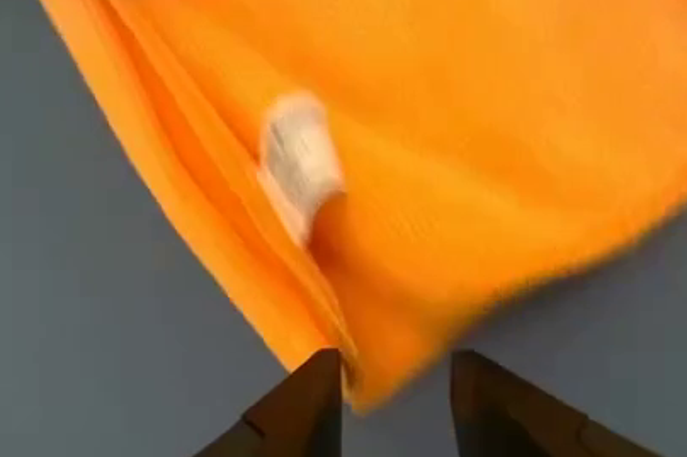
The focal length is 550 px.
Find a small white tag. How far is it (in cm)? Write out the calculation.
Pixel: (301, 155)
Opposite edges: (258, 181), (337, 159)
Apparent span = √((337 - 258)² + (181 - 159)²) = 82 px
True span ≈ 2.0 cm
Distance = focal length × true span / apparent span = 550 × 2.0 / 82 = 13.4 cm
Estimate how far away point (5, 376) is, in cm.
17.3
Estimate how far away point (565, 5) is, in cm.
11.6
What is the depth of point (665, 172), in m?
0.110
